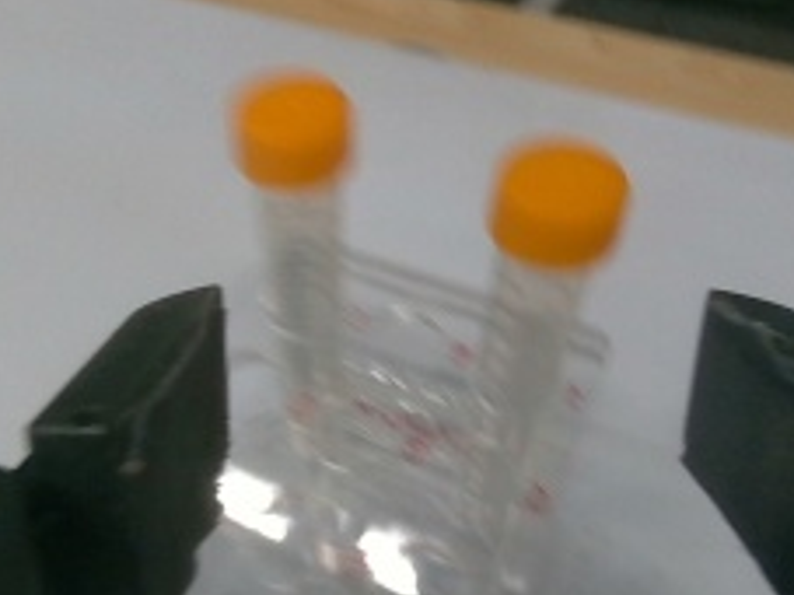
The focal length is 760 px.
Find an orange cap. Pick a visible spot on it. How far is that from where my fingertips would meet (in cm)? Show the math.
Where the fingertips would meet: pixel (443, 359), depth ≈ 11.2 cm
Orange cap: pixel (561, 183), depth ≈ 11.5 cm
Forward = object depth - fingertip depth = 11.5 - 11.2 = 0.3 cm
Right of the fingertips ≈ 1.8 cm
Down from the fingertips ≈ -2.6 cm
Distance = √(forward² + right² + down²) = √(0.3² + 1.8² + (-2.6)²) = 3.2 cm
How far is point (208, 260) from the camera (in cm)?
27.3
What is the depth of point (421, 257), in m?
0.28
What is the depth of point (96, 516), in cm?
6.8
